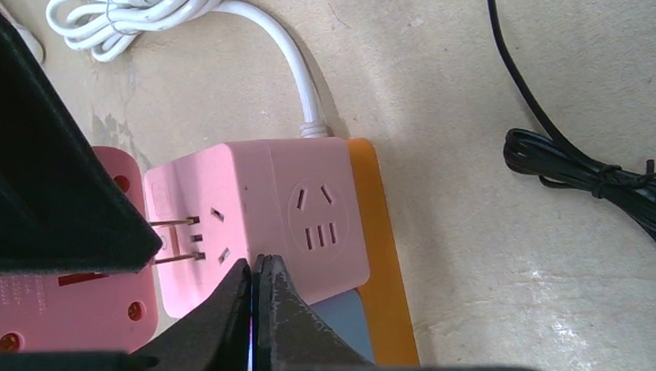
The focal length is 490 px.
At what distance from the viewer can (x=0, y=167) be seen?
11.1 cm

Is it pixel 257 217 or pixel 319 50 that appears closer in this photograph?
pixel 257 217

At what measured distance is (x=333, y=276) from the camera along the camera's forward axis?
0.176 meters

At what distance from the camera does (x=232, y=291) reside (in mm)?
110

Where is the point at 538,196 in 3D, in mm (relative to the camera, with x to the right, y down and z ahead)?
(75, 4, 181)

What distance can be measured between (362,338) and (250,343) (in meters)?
0.091

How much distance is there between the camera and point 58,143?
12.2 centimetres

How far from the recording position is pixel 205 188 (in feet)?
0.527

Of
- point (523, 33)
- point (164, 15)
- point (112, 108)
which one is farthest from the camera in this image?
point (112, 108)

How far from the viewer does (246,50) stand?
0.886ft

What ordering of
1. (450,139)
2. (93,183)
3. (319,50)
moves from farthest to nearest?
(319,50), (450,139), (93,183)

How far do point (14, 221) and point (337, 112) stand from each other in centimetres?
15.2

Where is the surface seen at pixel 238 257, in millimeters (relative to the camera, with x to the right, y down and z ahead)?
(-29, 23, 153)

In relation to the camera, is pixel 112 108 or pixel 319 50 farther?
pixel 112 108

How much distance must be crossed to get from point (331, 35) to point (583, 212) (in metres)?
0.130

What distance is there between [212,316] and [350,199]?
10.1cm

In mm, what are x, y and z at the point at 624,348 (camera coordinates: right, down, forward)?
(99, 55, 169)

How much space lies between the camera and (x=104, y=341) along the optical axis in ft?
0.446

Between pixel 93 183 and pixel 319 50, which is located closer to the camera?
pixel 93 183

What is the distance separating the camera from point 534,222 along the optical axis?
183 millimetres

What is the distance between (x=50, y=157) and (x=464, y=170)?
14.7cm

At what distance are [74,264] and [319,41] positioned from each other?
157 millimetres

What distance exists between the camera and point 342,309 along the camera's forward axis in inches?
7.39
